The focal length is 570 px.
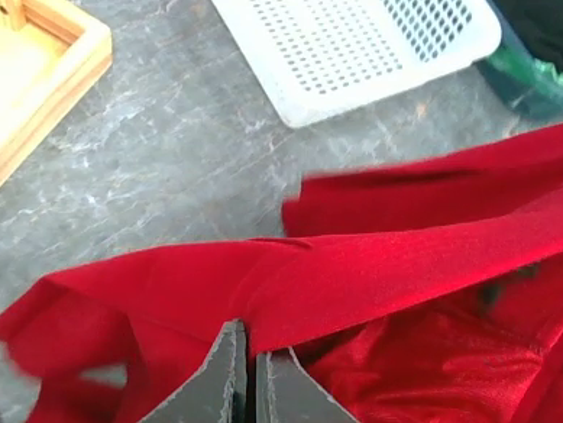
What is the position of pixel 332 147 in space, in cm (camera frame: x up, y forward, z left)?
(7.0, 63.3, -5.5)

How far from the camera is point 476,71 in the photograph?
736 mm

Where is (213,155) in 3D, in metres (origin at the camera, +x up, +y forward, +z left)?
(0.057, 0.592, 0.071)

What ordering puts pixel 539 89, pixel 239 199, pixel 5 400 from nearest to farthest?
pixel 5 400 < pixel 239 199 < pixel 539 89

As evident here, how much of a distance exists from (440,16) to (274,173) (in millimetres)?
265

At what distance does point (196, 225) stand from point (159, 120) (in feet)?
0.401

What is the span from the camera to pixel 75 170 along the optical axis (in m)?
0.549

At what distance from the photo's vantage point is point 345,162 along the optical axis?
2.062 feet

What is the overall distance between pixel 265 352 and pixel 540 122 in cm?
70.7

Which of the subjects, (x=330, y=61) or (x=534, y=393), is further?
(x=330, y=61)

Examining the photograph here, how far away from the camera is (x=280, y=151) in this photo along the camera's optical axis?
2.016ft

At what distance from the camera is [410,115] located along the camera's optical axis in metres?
0.679

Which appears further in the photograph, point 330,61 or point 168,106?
point 330,61

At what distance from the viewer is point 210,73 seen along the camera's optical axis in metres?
0.635

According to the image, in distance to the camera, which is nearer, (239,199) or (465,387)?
(465,387)

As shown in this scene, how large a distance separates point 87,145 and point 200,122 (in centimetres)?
11.8

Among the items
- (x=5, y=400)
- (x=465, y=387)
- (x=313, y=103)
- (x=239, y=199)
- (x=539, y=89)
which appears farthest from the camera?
(x=539, y=89)

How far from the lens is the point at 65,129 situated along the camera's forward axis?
565 mm

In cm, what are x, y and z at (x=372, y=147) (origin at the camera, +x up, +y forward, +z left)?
(7.1, 64.7, -10.1)

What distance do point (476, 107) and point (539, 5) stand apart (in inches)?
4.97

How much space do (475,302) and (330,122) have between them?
39.3 cm

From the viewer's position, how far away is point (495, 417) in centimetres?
26.6

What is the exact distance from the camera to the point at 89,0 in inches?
25.12
